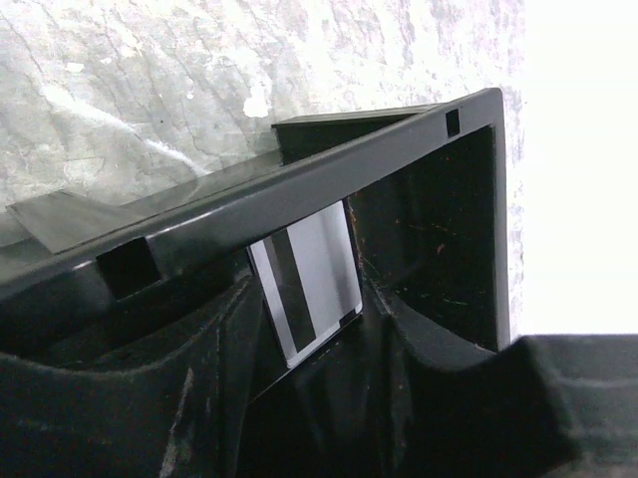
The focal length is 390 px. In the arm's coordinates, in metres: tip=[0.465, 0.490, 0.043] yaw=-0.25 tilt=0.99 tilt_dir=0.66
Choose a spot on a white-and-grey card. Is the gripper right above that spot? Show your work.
White-and-grey card: at (304, 284)
Going straight down, the gripper lands at: (278, 268)
Offset right in the picture ≈ 0.015 m
Offset up in the picture ≈ -0.010 m
Picture right, in the arm's axes = (cos(yaw), sin(yaw)) = (cos(-0.25), sin(-0.25)) = (0.969, -0.247)
Picture up, in the arm's axes = (-sin(yaw), cos(yaw)) = (0.247, 0.969)
Move = offset right × picture right + offset up × picture up = 0.015 × (0.969, -0.247) + (-0.010) × (0.247, 0.969) = (0.012, -0.013) m
Target = tip + move = (0.465, 0.490) + (0.012, -0.013) = (0.477, 0.477) m
Distance to move = √(0.012² + (-0.013)²) = 0.018 m
Lined up (within 0.02 m)? 0.018 < 0.02, so yes
